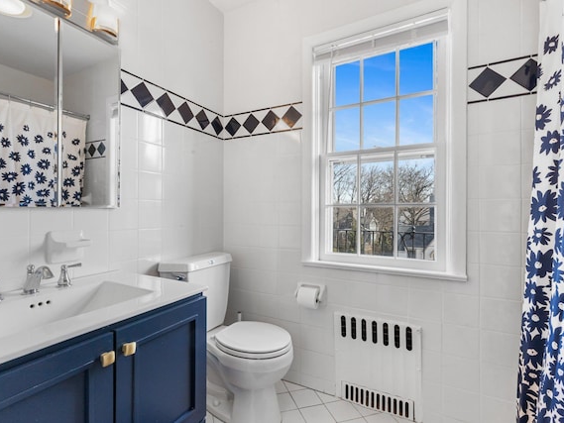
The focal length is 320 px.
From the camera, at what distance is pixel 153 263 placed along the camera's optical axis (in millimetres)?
1750

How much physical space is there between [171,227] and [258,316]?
858 mm

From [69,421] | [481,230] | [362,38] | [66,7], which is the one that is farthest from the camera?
[362,38]

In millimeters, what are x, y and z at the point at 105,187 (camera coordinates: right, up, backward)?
(-846, 114, -1492)

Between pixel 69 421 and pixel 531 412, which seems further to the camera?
pixel 531 412

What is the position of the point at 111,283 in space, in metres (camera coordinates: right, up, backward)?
(-0.73, -0.31, -1.33)

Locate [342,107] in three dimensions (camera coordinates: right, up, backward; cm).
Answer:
(38, 66, -203)

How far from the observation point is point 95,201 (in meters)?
1.46

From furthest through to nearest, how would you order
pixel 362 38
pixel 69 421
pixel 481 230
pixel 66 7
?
pixel 362 38
pixel 481 230
pixel 66 7
pixel 69 421

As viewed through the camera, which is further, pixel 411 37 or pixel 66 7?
pixel 411 37

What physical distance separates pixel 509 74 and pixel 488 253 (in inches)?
33.9

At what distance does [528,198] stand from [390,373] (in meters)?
1.14

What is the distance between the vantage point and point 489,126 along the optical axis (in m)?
1.58

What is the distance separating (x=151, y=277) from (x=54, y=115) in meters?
0.81

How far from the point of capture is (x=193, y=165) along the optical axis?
203cm

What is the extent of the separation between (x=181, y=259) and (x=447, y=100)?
1741 millimetres

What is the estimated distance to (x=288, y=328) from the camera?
2076mm

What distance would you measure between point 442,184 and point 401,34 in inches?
34.0

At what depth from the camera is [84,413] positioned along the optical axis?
87 centimetres

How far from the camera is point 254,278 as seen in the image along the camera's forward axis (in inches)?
86.7

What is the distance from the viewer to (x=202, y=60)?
212 centimetres

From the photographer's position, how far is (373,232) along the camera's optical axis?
6.38ft

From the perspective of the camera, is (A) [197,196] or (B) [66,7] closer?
(B) [66,7]
